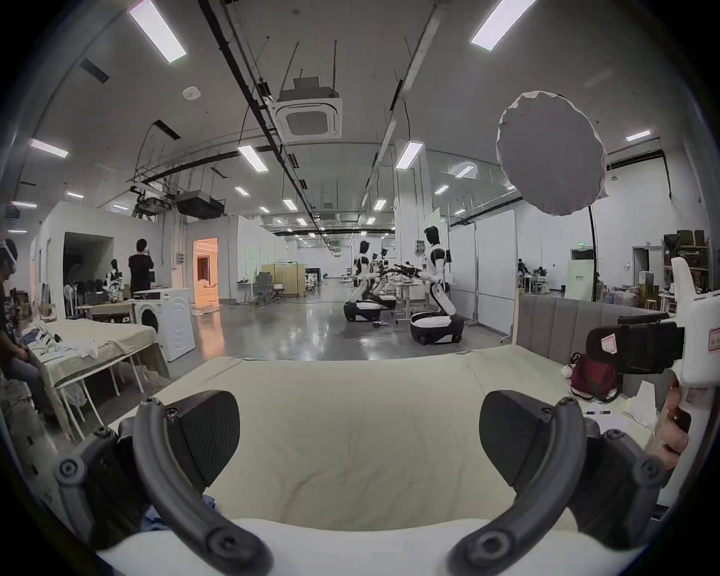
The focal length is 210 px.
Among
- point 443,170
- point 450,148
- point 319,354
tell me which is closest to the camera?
point 319,354

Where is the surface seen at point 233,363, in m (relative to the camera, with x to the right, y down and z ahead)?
(-0.745, 0.436, 1.057)

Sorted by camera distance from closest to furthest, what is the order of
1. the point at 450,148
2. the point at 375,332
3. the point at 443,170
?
1. the point at 375,332
2. the point at 450,148
3. the point at 443,170

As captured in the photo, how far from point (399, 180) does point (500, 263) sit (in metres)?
4.49

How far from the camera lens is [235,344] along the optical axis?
108.78 inches

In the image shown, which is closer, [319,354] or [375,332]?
[319,354]

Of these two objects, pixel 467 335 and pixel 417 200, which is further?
pixel 417 200

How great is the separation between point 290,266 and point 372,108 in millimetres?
5761

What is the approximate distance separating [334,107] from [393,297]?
14.012 ft

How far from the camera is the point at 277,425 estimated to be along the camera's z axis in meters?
0.58

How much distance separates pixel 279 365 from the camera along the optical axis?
42.78 inches

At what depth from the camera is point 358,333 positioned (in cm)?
337.2

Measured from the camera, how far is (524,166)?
1.02m

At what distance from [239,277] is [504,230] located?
721.0cm

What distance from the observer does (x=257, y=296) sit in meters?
6.58

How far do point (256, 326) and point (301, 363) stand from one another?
127.08 inches

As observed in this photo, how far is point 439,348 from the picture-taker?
2510 millimetres

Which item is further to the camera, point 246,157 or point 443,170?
point 443,170

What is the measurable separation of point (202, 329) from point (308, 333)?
221.2 centimetres

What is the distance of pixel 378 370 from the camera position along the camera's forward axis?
1.05 metres

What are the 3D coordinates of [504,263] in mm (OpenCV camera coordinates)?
(2066, -371, 2603)

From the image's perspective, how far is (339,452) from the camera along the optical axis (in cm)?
48.4

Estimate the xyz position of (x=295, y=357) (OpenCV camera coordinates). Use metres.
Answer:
(-0.789, 0.830, 2.428)
